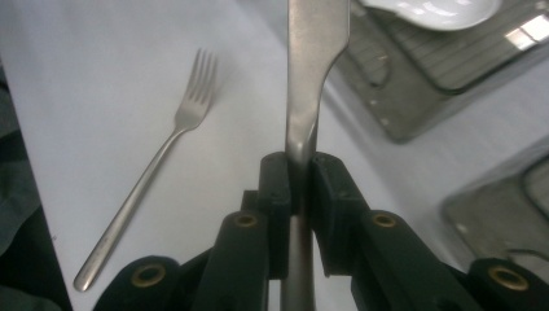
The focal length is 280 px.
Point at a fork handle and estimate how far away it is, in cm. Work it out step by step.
Position in the image: (97, 257)
Edge pixels: (78, 289), (177, 130)
Size in the image = √((177 − 78)² + (289 − 130)²) = 187 px
Real size ≈ 13.0 cm
Depth = focal length × real size / size in the image = 280 × 13.0 / 187 = 19.5 cm
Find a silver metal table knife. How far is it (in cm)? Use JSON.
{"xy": [317, 16], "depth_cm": 8.7}
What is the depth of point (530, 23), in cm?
22.3
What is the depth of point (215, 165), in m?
0.21
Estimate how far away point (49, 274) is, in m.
0.24
